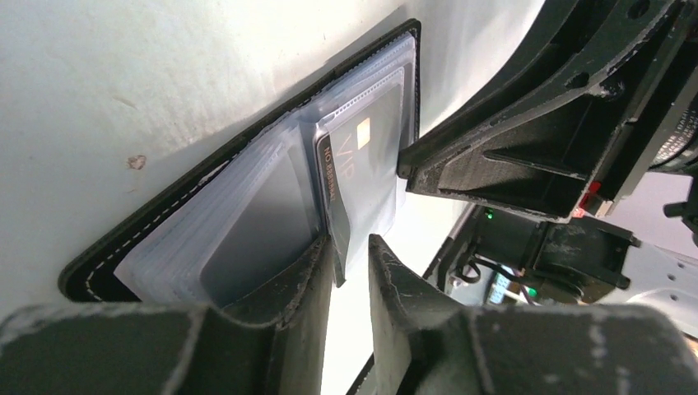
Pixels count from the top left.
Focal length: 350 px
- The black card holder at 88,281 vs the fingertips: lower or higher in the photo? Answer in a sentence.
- In the photo, the black card holder at 88,281 appears lower than the fingertips.
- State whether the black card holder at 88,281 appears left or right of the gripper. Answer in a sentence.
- To line up with the black card holder at 88,281, the gripper must shift left.
